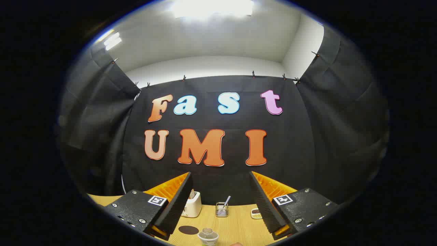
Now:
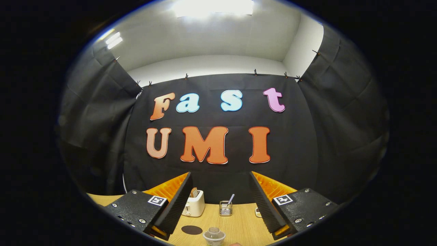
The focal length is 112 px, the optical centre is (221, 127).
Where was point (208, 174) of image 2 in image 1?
[206, 175]
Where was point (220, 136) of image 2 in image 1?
[217, 139]
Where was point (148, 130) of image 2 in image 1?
[146, 132]
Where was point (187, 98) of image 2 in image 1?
[185, 100]
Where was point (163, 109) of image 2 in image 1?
[161, 111]
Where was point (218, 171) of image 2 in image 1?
[215, 172]
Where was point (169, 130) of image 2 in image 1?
[167, 132]
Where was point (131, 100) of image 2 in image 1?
[129, 102]
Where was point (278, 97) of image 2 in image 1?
[276, 100]
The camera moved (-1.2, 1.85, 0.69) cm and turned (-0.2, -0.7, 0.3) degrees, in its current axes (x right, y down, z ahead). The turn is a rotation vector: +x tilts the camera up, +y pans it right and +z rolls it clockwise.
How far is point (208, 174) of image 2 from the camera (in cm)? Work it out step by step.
Same point in image 1: (206, 175)
Lens distortion: too large to triangulate
Depth ≈ 66.1 cm
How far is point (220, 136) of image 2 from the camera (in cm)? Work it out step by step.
Same point in image 1: (217, 139)
Lens distortion: small
With the camera's turn undone = (217, 139) rotated by (0.2, 0.7, -0.3) degrees = (218, 139)
Shift in y = 139 − 136 = 3 px, too small to triangulate
Depth ≈ 73.5 cm
